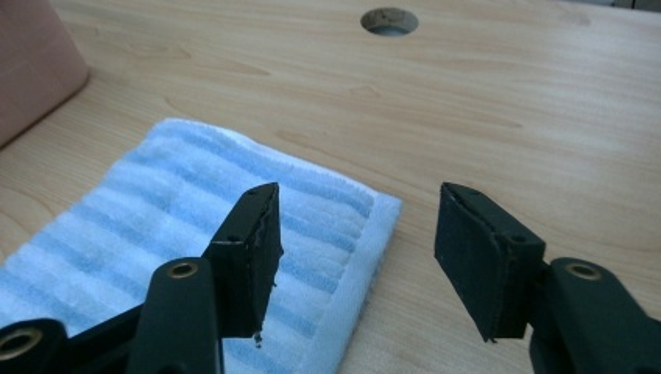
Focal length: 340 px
> Is it the case that the spot at pixel 441,80 lies farther from the camera than the spot at pixel 423,261? Return a boolean.
True
> From where this photo was taken, how far away is the spot at pixel 222,170?
Approximately 16.8cm
> In terms of depth, which comes first from the camera: the spot at pixel 134,208 or the spot at pixel 31,186?
The spot at pixel 134,208
> the camera and the spot at pixel 206,42 less than 15cm apart? Return a boolean.
False
> Find the depth of the spot at pixel 167,195.
Approximately 16.1cm
> What distance is there between the spot at pixel 441,80 and the spot at pixel 134,208?
Approximately 20.8cm
